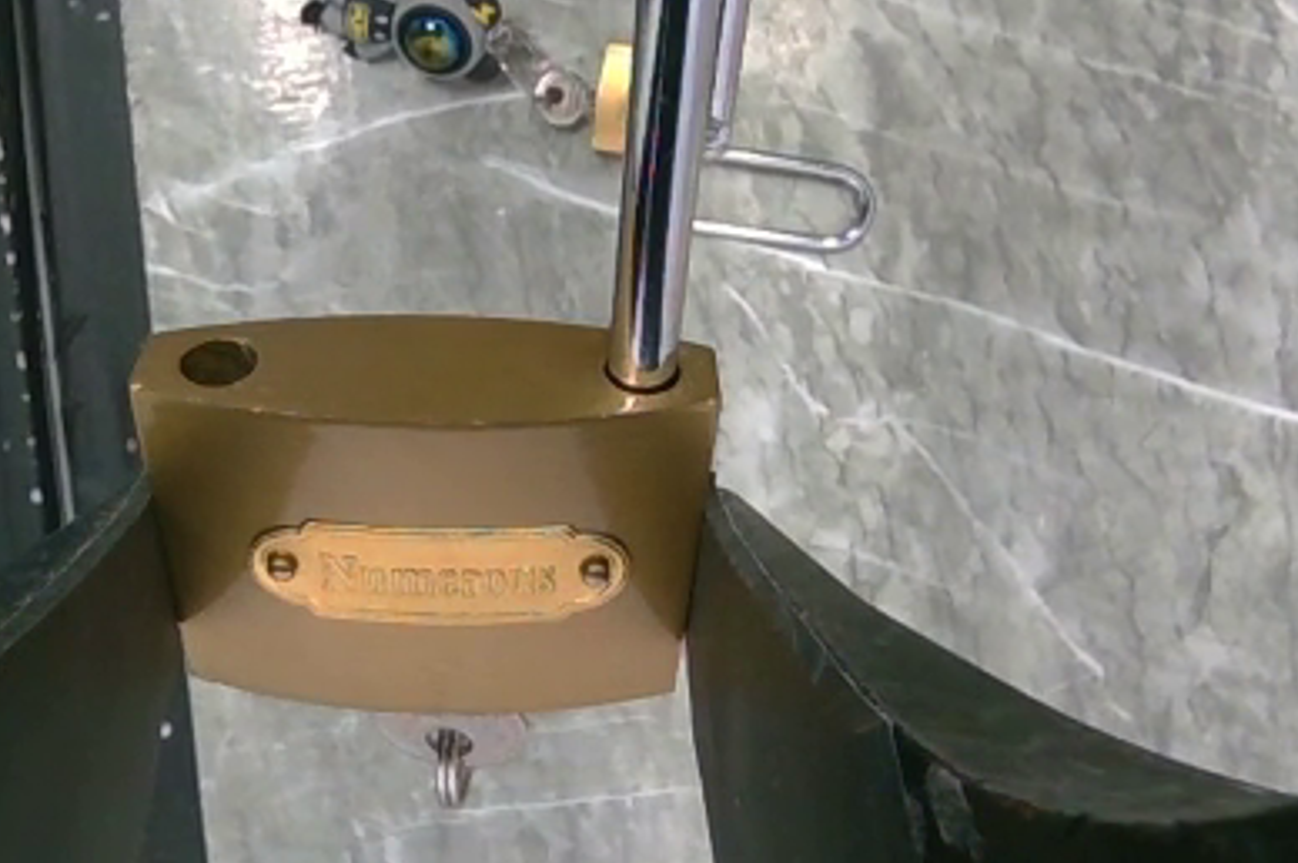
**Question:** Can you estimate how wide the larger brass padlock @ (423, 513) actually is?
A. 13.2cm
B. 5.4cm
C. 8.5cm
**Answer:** B.

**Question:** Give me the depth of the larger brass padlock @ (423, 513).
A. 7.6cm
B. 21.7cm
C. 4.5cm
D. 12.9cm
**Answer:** D.

